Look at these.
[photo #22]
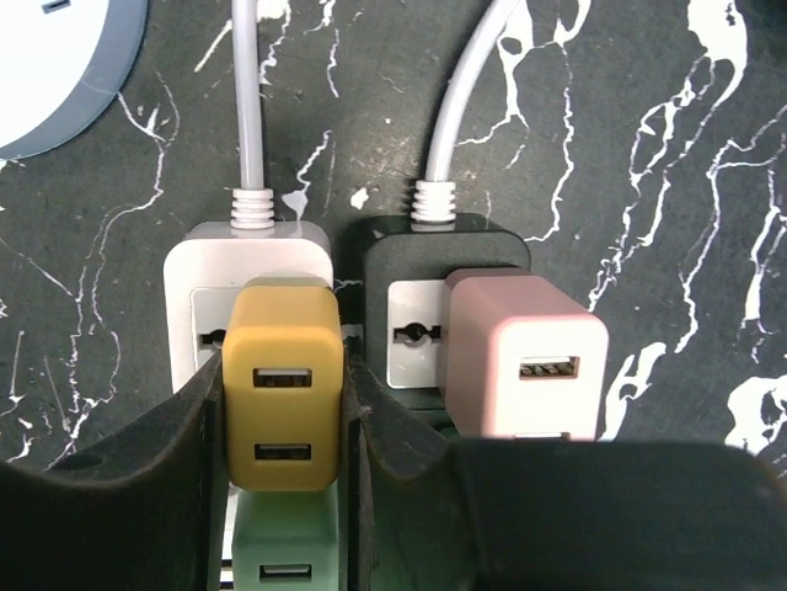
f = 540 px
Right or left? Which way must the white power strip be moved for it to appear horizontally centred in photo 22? Right
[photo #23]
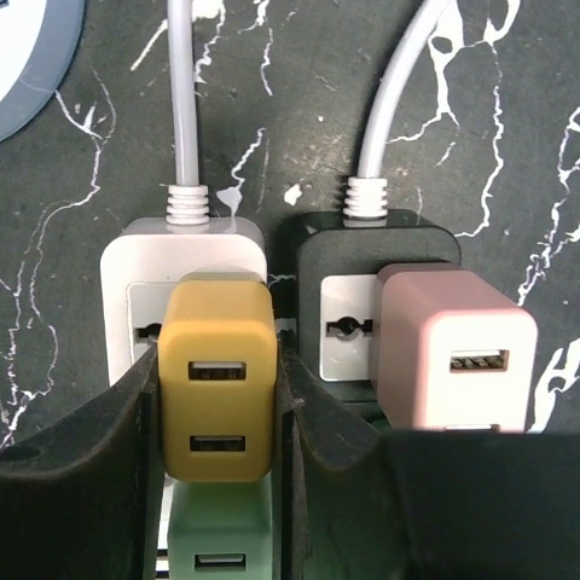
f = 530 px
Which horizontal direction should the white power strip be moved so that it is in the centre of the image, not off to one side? Right
